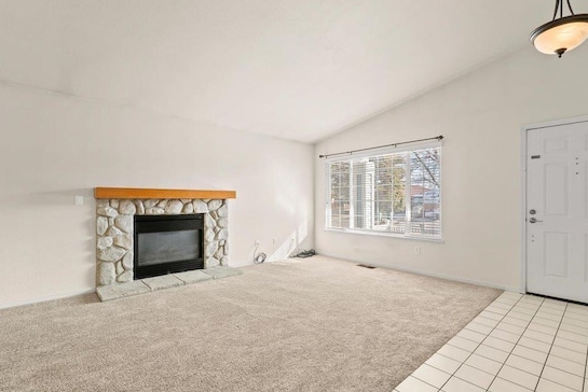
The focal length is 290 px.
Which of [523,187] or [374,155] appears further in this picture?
[374,155]

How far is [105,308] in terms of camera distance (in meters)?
3.36

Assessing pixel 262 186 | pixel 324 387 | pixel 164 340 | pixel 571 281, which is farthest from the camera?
pixel 262 186

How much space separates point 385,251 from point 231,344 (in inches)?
134

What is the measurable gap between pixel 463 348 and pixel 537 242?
211 cm

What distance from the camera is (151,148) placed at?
4478mm

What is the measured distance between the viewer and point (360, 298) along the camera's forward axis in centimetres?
350

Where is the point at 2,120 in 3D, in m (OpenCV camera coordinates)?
(-3.20, -0.84, 3.49)

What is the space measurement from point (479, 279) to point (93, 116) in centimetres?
563

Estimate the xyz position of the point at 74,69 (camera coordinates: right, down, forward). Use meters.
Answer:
(-2.37, -1.39, 3.40)

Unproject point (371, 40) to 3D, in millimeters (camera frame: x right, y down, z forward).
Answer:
(881, -1743, 3234)

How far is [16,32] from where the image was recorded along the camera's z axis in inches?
111

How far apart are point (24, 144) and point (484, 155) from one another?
18.8 feet

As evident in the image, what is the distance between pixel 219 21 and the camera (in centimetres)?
281

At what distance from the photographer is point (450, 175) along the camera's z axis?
4241mm

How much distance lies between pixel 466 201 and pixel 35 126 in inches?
220

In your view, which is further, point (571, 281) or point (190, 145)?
point (190, 145)

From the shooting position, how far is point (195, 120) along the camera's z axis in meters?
4.85

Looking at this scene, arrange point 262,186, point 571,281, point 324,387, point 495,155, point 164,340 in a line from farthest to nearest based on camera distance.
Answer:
point 262,186
point 495,155
point 571,281
point 164,340
point 324,387

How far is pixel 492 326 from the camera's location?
264 cm

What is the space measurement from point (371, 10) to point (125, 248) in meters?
4.19

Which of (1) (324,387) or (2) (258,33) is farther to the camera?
(2) (258,33)

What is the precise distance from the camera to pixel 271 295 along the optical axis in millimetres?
3714
